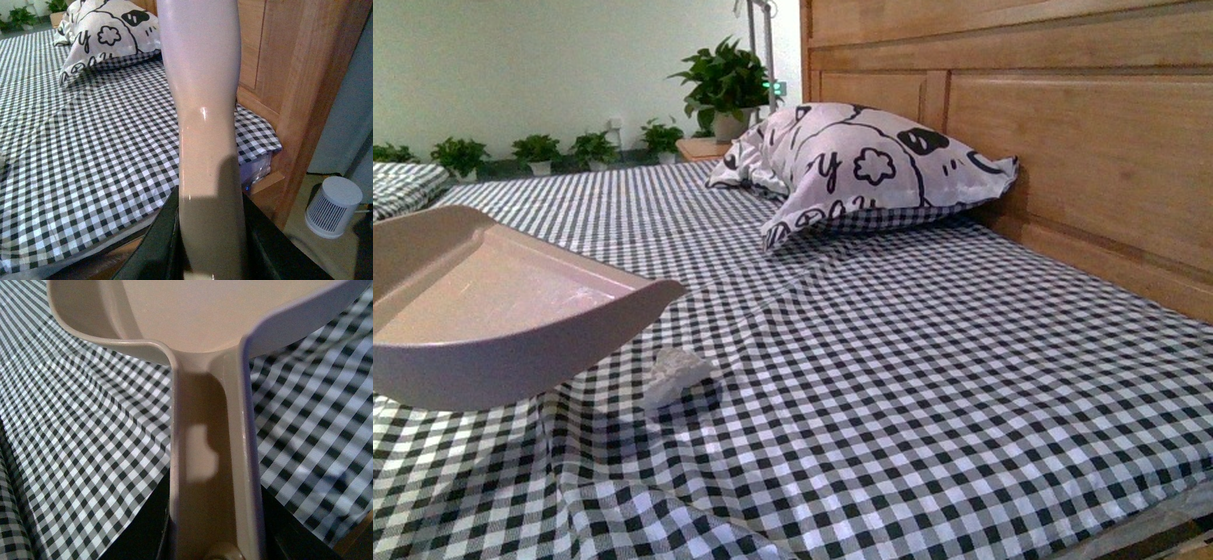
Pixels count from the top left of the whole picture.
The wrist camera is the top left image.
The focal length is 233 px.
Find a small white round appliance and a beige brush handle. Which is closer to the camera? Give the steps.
Small white round appliance: pixel (333, 207), depth ≈ 75.4 cm
Beige brush handle: pixel (204, 105), depth ≈ 9.1 cm
Compare the depths: 9.1 < 75.4
Closer: beige brush handle
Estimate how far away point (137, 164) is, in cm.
42.8
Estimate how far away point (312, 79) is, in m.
0.371
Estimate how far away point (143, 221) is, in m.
0.378
